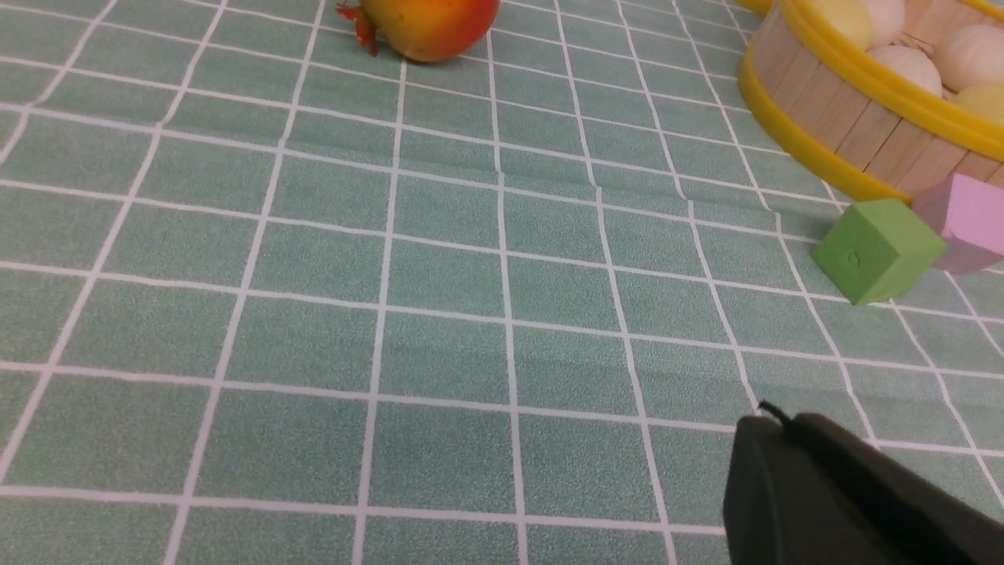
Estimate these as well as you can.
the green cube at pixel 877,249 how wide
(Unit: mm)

I'd estimate 48 mm.

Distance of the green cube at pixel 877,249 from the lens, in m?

Roughly 0.302 m from the viewpoint.

